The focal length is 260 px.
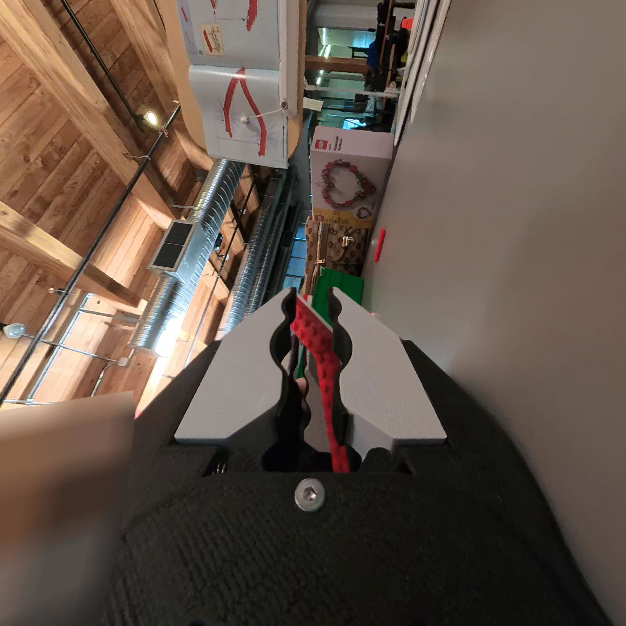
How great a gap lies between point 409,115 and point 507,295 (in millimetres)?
345

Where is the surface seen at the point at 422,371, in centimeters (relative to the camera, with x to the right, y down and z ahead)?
(3.4, 1.8, 8.2)

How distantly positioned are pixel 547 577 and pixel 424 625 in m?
0.024

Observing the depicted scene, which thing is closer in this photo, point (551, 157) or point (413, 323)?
point (551, 157)

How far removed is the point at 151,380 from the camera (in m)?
3.117

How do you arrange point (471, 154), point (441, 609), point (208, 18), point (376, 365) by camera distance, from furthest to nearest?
point (208, 18) > point (471, 154) > point (376, 365) > point (441, 609)

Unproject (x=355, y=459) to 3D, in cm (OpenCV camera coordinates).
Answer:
(2.4, 8.2, 14.7)

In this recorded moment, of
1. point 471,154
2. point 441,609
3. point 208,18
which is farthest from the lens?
point 208,18

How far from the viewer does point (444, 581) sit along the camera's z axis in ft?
0.132

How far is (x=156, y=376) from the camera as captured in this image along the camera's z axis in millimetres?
3174

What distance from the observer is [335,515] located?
0.155 ft

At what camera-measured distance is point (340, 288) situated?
23.13 inches

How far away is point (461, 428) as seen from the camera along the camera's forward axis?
0.066 metres

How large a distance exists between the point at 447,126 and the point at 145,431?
8.56 inches

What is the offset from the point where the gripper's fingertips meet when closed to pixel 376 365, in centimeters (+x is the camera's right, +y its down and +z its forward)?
(2.1, 3.1, -6.9)

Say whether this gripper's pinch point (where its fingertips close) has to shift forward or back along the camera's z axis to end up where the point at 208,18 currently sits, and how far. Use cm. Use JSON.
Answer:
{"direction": "forward", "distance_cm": 20.1}

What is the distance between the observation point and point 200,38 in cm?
37.3

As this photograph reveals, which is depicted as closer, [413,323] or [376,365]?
[376,365]

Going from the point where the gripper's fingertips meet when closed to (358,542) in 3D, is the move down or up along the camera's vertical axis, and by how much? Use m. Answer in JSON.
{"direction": "down", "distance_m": 0.052}

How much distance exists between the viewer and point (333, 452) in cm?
14.4

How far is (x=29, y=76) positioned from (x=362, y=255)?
122.98 inches

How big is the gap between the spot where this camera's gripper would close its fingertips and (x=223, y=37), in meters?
0.435

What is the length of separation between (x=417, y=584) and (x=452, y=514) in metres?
0.013

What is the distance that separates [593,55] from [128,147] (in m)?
3.447

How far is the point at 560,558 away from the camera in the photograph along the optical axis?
4.5 centimetres

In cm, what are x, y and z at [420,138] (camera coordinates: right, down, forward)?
(9.7, -15.8, 23.7)
